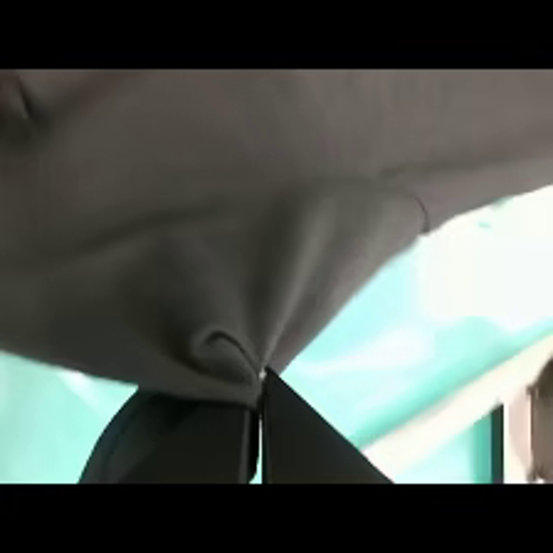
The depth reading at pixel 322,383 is 0.44 m.
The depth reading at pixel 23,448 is 0.31 m.
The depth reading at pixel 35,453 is 0.32 m.
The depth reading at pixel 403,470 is 0.50 m.
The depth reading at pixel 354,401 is 0.46 m.
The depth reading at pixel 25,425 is 0.31 m.
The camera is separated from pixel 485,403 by 0.55 m.
